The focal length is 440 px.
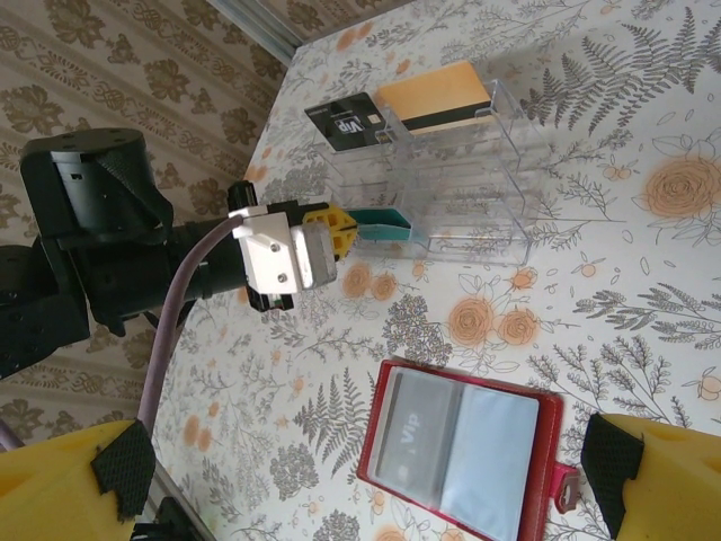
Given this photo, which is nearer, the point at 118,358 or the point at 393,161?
the point at 393,161

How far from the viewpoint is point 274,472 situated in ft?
1.50

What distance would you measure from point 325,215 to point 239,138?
1.721 feet

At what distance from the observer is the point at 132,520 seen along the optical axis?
8.6cm

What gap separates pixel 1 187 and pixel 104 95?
0.19 m

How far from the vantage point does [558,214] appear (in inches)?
13.45

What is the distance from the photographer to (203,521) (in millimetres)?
512

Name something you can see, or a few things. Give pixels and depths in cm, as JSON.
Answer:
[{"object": "grey card", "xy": [411, 434], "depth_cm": 35.2}, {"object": "card holder", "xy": [462, 457], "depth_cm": 31.8}]

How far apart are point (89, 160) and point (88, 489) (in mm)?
235

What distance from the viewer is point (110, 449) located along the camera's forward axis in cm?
7.9

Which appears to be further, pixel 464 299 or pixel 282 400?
pixel 282 400

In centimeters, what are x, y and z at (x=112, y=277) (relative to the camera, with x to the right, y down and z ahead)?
(-16.6, 0.5, 28.7)

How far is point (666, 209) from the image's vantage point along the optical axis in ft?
0.95

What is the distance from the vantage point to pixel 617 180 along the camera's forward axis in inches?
12.53

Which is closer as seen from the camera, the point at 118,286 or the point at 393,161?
the point at 118,286

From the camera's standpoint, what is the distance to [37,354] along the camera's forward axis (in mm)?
271

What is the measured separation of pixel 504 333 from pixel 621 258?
0.10 m

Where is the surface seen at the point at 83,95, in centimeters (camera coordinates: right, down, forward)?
(-40.7, -25.4, 63.3)
